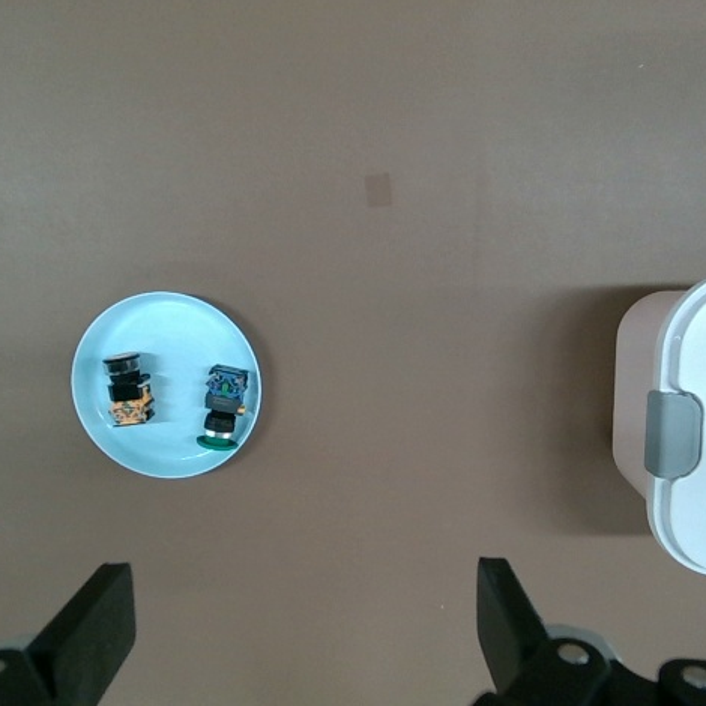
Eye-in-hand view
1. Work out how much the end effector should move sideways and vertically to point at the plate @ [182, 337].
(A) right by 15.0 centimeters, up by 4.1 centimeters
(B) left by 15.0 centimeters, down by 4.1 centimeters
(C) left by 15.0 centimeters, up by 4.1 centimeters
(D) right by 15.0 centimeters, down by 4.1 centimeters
C
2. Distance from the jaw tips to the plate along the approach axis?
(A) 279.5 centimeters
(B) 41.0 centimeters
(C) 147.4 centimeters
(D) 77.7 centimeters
B
